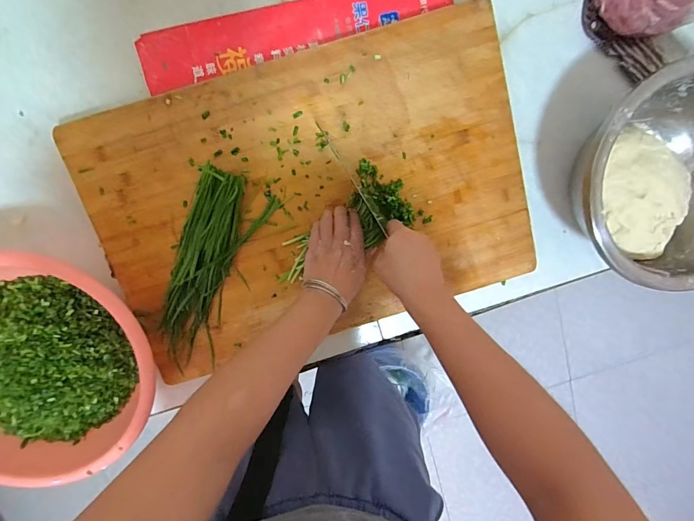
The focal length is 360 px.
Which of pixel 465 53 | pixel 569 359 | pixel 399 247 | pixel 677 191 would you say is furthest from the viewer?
pixel 569 359

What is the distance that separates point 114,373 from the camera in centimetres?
48.2

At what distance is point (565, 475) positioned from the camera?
0.275m

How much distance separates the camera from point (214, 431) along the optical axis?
0.924ft

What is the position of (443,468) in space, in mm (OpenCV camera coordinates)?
(400, 870, 1530)

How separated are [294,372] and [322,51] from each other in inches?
15.11

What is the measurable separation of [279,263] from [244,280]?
5.5 cm

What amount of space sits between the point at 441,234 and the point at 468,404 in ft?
0.804

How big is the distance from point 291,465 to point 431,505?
0.591ft

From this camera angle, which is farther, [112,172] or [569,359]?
[569,359]

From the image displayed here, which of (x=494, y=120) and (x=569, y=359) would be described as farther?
(x=569, y=359)

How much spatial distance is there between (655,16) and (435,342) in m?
0.495

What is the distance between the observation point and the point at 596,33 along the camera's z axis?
511mm

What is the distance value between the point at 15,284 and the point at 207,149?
0.306m

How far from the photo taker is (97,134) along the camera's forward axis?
427 mm

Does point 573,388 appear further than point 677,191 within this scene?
Yes

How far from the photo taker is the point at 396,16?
466 millimetres

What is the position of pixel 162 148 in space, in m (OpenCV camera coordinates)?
(-0.232, -0.141, 0.441)

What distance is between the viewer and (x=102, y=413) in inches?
19.24

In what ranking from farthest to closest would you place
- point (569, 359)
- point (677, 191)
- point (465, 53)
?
point (569, 359) → point (677, 191) → point (465, 53)

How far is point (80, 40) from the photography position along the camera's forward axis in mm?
424

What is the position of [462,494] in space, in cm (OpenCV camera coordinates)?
(46.3, 94.5, 148.0)

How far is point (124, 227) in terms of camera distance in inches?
18.06
